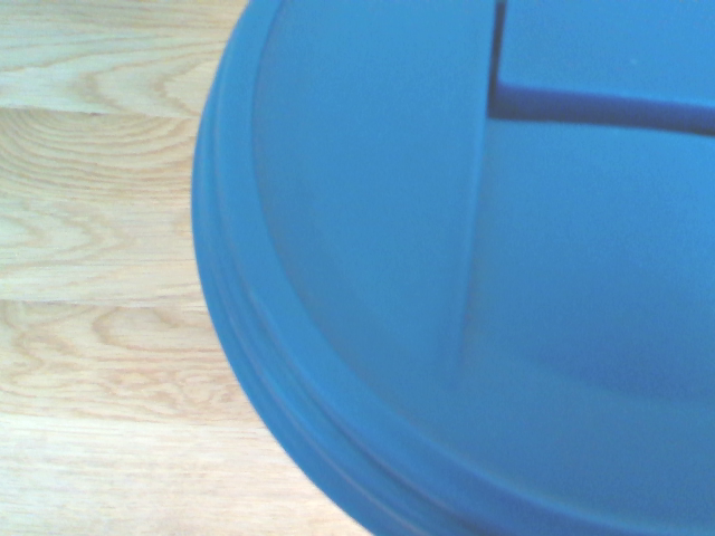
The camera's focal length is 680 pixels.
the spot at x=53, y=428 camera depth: 30 centimeters.
